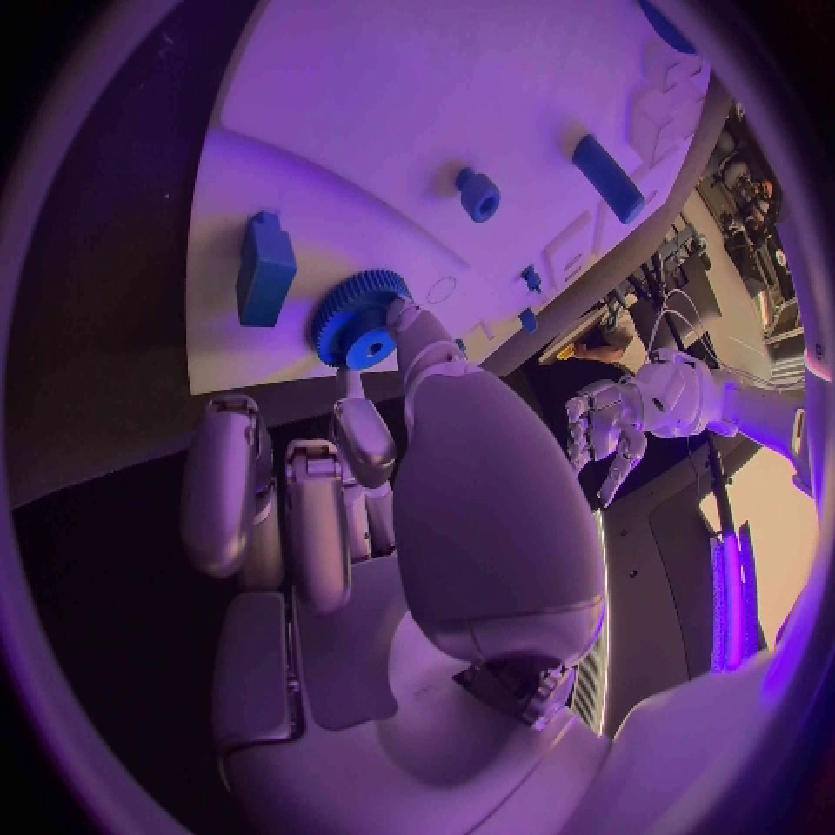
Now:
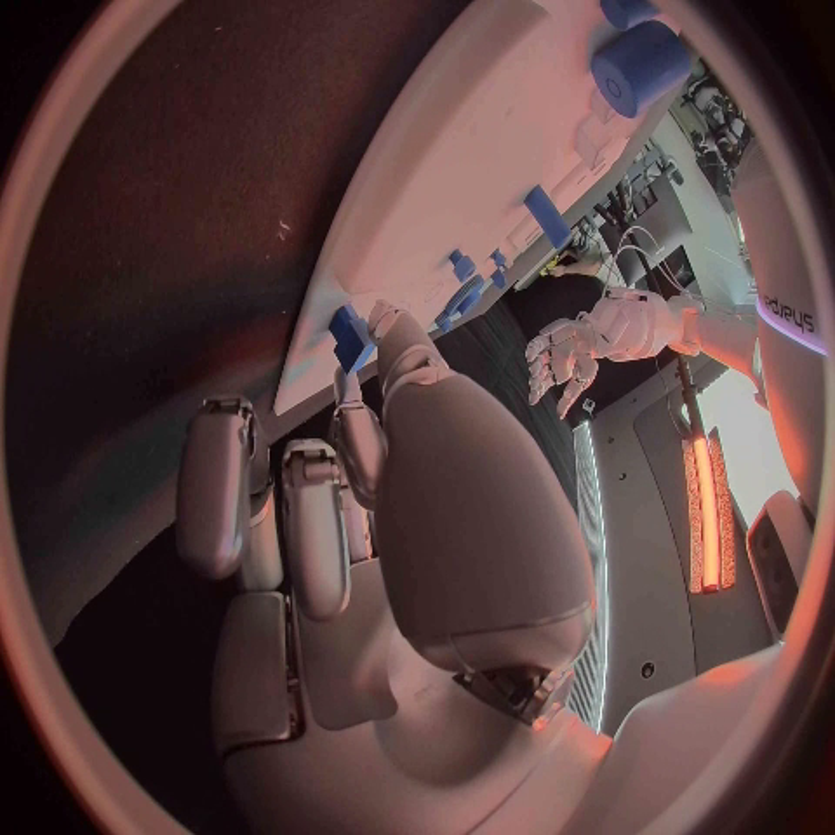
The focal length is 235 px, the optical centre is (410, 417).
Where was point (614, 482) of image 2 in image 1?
[624, 579]
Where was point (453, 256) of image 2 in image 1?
[459, 177]
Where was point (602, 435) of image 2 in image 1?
[615, 527]
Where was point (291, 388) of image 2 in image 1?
[211, 360]
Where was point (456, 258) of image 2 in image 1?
[465, 178]
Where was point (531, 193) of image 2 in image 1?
[583, 143]
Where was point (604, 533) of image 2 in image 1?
[608, 632]
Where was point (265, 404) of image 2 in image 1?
[175, 374]
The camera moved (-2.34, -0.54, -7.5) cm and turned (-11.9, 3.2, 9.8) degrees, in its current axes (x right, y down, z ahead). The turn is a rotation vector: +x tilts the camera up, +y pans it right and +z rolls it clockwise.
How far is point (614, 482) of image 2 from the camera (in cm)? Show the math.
Same point in image 1: (624, 579)
Lens distortion: too large to triangulate
Depth ≈ 166.4 cm
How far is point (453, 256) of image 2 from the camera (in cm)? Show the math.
Same point in image 1: (459, 177)
Lens distortion: too large to triangulate
Depth ≈ 12.9 cm
